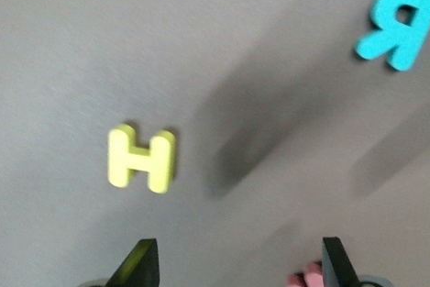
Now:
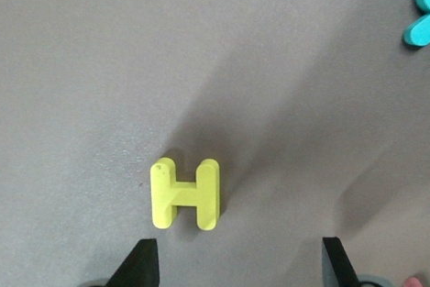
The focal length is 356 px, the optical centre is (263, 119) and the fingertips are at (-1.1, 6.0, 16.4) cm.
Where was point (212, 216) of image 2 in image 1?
[164, 181]
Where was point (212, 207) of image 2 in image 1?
[165, 174]
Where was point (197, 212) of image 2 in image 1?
[150, 177]
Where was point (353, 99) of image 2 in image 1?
[301, 95]
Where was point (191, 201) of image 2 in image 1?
[145, 167]
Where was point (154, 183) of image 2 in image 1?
[112, 147]
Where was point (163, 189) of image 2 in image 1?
[120, 153]
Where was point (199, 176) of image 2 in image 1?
[154, 146]
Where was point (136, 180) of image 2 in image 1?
[96, 140]
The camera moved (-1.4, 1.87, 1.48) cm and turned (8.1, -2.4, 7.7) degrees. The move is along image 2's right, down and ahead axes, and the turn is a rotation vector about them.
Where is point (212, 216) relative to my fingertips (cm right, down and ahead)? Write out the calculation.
Match in image 1: (164, 181)
Lens distortion: small
Corrected for the turn = (164, 181) rotated by (-8.1, 2.4, -7.7) degrees = (189, 246)
Parallax in y = 246 - 216 = 30 px
Pixels from centre = 246 - 119 = 127 px
Depth = (focal length * move down - pixels from centre * move ahead) / parallax = (356 * 1.87 - 127 * 1.48) / 30 = (665.72 - 187.96) / 30 = 477.76 / 30 = 15.9 cm
Right of the camera = (x - centre x) * depth / focal length = (212 - 263) * 15.9 / 356 = -2.3 cm
Down from the camera = (y - centre y) * depth / focal length = (216 - 119) * 15.9 / 356 = 4.3 cm
From the fingertips = (right, down, depth) - fingertips = (-2.3, 4.3, 15.9) - (-1.1, 6.0, 16.4) = (-1.2, -1.7, -0.5) cm
Between the fingers? maybe
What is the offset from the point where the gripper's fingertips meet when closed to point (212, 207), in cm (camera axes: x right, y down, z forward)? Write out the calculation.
Match in image 1: (165, 174)
Lens distortion: small
Corrected for the turn = (165, 174) rotated by (-8.1, 2.4, -7.7) degrees = (190, 238)
Parallax in y = 238 - 207 = 31 px
Pixels from centre = 238 - 119 = 119 px
Depth = (focal length * move down - pixels from centre * move ahead) / parallax = (356 * 1.87 - 119 * 1.48) / 31 = (665.72 - 176.12) / 31 = 489.6 / 31 = 15.8 cm
Right of the camera = (x - centre x) * depth / focal length = (212 - 263) * 15.8 / 356 = -2.3 cm
Down from the camera = (y - centre y) * depth / focal length = (207 - 119) * 15.8 / 356 = 3.9 cm
From the fingertips = (right, down, depth) - fingertips = (-2.3, 3.9, 15.8) - (-1.1, 6.0, 16.4) = (-1.2, -2.1, -0.6) cm
Between the fingers? no
